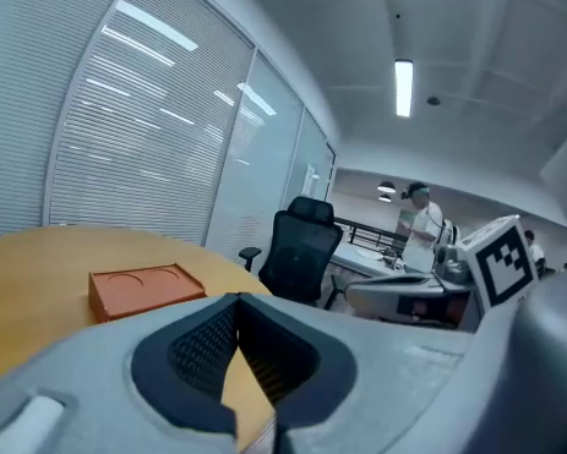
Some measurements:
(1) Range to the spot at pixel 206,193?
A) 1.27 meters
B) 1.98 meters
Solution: A
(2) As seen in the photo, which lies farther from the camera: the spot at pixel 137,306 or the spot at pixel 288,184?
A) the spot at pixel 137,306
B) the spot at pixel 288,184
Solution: B
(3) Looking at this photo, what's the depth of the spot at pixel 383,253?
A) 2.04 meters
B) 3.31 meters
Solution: A
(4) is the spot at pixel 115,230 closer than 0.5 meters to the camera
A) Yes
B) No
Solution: B
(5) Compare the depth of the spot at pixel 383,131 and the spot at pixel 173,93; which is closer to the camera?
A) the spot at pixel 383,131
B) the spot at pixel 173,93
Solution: B
